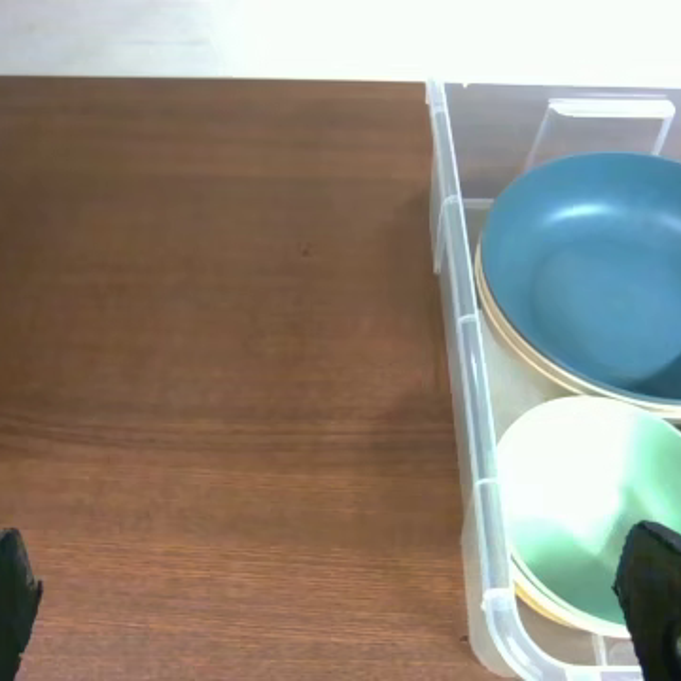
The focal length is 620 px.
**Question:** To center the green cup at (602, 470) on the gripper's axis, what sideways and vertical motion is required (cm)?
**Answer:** 16 cm right, 15 cm down

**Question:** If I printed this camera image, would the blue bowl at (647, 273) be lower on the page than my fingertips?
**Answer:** no

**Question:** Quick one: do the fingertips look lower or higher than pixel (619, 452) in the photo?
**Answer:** lower

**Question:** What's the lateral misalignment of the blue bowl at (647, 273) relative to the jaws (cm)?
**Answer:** 23 cm right

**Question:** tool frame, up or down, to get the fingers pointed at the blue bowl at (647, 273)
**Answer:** down

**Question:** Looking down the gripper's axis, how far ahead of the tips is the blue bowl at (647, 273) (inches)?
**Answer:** 14 in

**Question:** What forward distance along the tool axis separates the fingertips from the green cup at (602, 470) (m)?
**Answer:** 0.22 m

